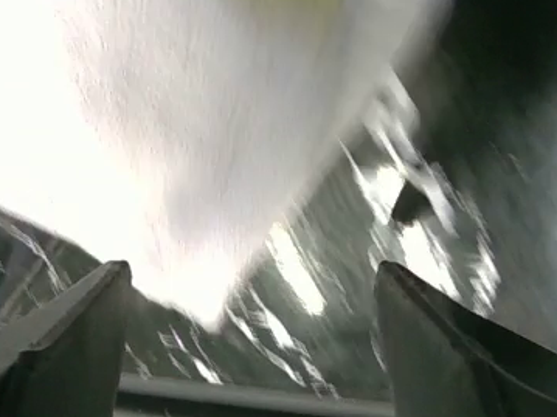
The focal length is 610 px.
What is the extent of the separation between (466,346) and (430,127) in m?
0.050

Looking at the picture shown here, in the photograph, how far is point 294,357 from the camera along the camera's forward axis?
21.6 centimetres

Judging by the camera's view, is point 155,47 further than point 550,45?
Yes

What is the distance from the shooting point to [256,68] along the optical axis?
0.412ft

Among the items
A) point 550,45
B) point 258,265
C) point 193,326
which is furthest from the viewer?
point 193,326

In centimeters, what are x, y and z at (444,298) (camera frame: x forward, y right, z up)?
(11.7, 3.2, -1.7)

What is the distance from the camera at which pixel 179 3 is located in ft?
0.393

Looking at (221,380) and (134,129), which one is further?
(221,380)

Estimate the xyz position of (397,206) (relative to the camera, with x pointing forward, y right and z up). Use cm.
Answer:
(14.6, 2.8, 0.0)

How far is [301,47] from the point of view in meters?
0.118

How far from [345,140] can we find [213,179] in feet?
0.122

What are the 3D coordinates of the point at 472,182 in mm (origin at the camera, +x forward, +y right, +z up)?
(133, 42, 6)

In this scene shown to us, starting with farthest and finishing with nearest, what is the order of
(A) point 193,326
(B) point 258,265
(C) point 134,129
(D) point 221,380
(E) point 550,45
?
(D) point 221,380, (A) point 193,326, (B) point 258,265, (C) point 134,129, (E) point 550,45

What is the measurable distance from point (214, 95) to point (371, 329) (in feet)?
0.303

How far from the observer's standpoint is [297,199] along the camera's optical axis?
15.4 cm

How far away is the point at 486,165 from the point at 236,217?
66mm

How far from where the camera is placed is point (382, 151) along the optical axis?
0.135 metres

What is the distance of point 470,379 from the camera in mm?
86

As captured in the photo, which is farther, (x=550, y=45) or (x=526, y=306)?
(x=526, y=306)

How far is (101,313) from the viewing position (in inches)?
4.77

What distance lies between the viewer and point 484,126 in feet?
0.400

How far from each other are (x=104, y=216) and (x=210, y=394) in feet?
0.384

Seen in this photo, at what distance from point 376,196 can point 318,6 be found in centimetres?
5.1
